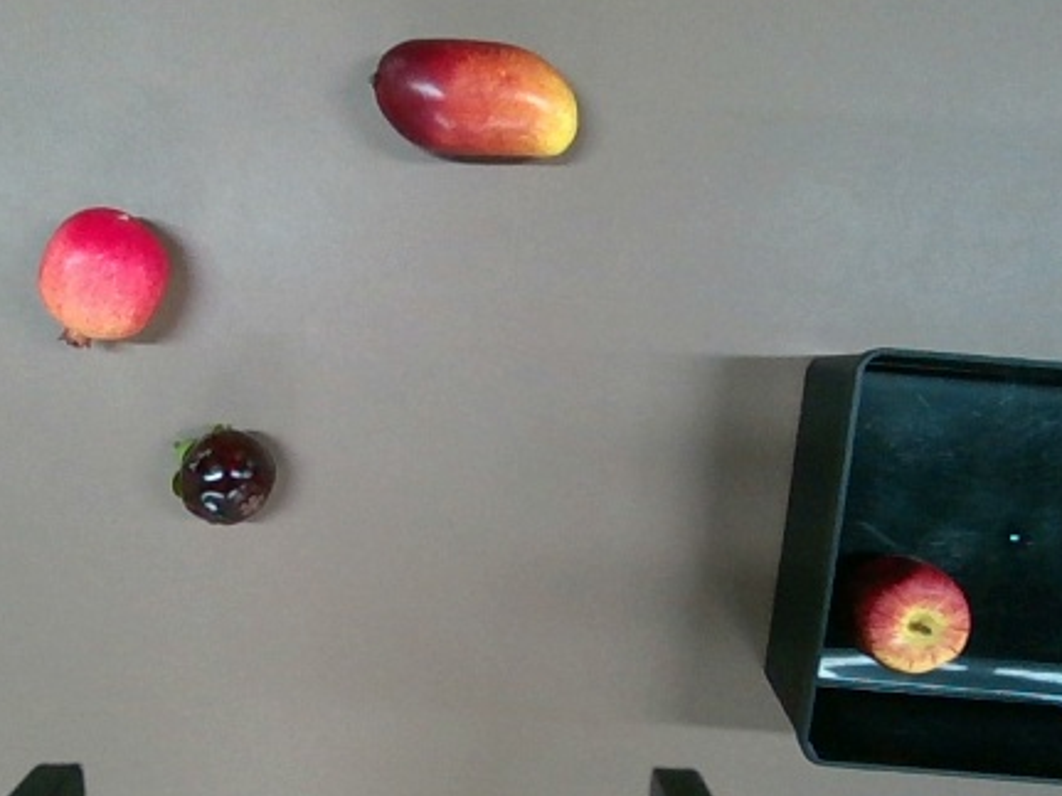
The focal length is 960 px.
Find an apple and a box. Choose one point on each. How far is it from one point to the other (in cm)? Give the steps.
Apple: at (912, 614), depth ≈ 56.8 cm
Box: at (809, 570), depth ≈ 56.6 cm
Offset in the image plane ≈ 6.9 cm
Depth offset = 56.8 - 56.6 = 0.2 cm
Distance = √(offset in the image plane² + depth offset²) = √(6.9² + 0.2²) = 6.9 cm
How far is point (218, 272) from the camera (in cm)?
61.6
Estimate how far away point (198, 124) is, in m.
0.600
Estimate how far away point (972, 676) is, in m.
0.641
